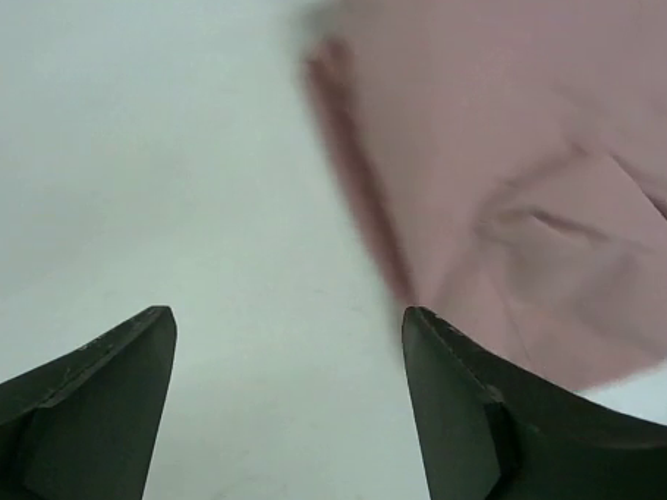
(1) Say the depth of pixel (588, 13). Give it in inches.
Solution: 12.3 inches
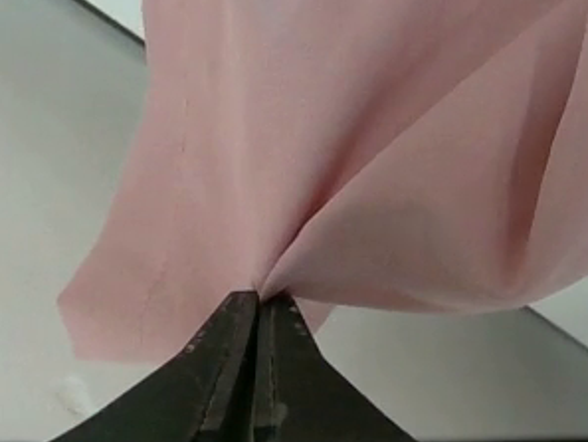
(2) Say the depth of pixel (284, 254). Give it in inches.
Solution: 5.8 inches
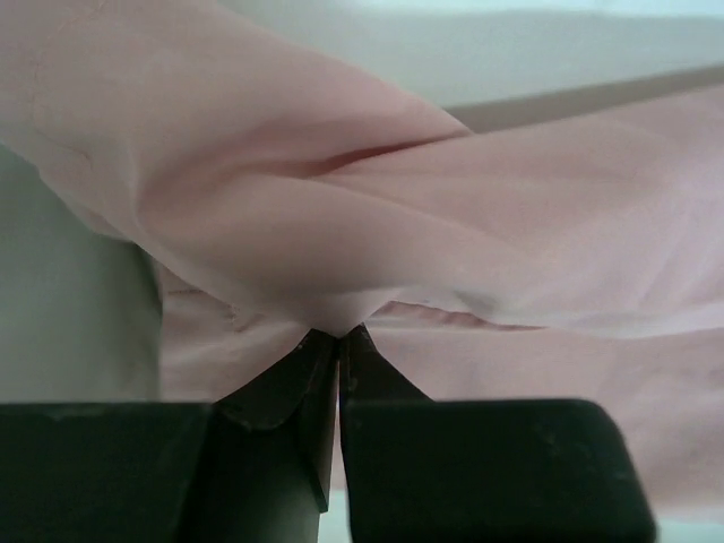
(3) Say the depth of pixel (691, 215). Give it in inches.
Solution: 5.4 inches
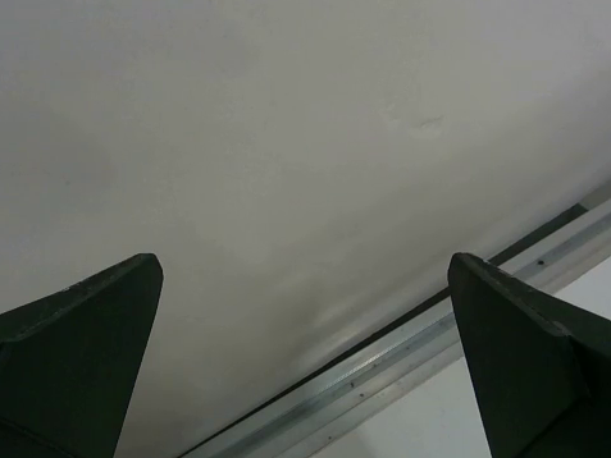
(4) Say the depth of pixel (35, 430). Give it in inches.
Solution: 3.5 inches
